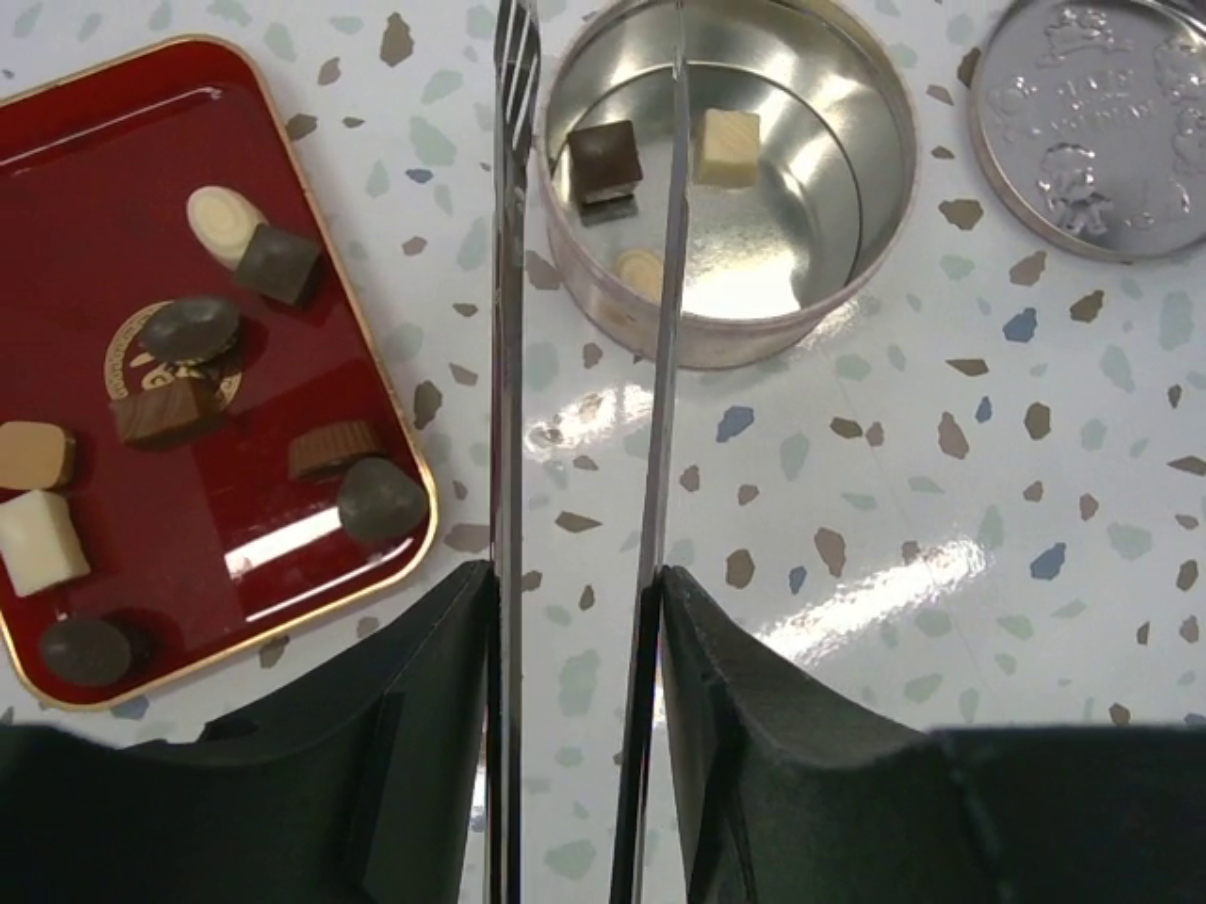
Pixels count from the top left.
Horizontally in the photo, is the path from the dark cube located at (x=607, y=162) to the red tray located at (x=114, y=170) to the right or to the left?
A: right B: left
B

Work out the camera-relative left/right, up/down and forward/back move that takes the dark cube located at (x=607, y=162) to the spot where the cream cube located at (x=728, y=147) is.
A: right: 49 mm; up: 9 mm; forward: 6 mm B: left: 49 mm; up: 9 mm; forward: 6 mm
A

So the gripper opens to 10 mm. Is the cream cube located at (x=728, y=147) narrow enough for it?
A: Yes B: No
B

